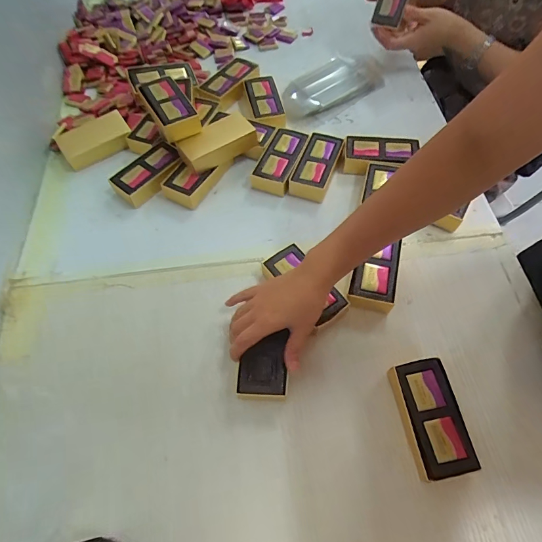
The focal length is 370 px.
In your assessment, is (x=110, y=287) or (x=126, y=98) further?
(x=126, y=98)

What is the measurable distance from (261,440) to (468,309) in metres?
0.303

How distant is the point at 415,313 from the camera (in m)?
0.475

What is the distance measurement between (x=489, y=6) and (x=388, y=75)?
207 millimetres

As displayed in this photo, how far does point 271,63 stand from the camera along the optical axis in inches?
31.84

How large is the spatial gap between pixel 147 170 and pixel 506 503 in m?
0.618

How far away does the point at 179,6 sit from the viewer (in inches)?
32.87

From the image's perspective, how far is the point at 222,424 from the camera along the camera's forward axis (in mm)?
422

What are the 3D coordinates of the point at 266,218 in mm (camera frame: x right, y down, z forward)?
(-6, -80, 562)

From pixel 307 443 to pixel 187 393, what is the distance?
14.8cm

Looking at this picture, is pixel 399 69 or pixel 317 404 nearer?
pixel 317 404

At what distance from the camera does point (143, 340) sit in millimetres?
477

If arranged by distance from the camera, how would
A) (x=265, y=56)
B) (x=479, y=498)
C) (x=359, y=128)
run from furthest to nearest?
1. (x=265, y=56)
2. (x=359, y=128)
3. (x=479, y=498)

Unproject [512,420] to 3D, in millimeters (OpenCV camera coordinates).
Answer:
(267, 166, 410)

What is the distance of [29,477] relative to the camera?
0.358m

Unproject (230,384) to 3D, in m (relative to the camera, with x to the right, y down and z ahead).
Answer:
(-0.048, 0.134, 0.438)

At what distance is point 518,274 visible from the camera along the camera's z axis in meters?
0.494

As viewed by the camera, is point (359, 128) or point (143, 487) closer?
point (143, 487)

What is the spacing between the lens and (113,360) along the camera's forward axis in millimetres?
464

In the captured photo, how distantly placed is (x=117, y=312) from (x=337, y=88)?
54.0 cm

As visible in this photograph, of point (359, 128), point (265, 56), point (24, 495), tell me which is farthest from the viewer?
point (265, 56)

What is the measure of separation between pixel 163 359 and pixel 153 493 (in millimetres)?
145

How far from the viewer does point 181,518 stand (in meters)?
0.380
